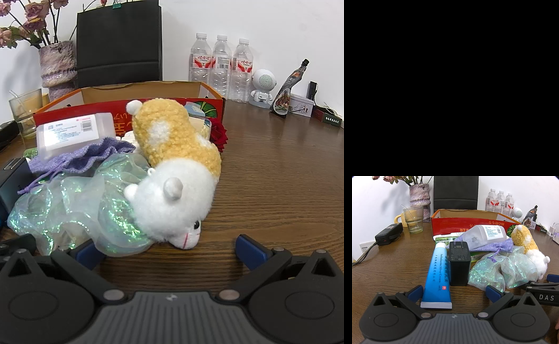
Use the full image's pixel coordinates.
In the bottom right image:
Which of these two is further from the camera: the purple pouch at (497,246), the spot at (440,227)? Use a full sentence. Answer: Given the purple pouch at (497,246) and the spot at (440,227), the farther one from the lens is the spot at (440,227).
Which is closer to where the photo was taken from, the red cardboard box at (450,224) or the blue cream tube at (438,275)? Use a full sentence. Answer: Between the blue cream tube at (438,275) and the red cardboard box at (450,224), the nearer to the camera turns out to be the blue cream tube.
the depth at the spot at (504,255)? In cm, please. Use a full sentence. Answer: The spot at (504,255) sits 16.3 centimeters from the camera.
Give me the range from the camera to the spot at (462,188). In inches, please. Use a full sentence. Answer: From where the picture was taken, the spot at (462,188) is about 17.1 inches away.
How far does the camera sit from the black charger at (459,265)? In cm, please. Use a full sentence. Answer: The camera is separated from the black charger at (459,265) by 13.3 centimeters.
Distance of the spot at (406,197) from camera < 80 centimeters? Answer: yes
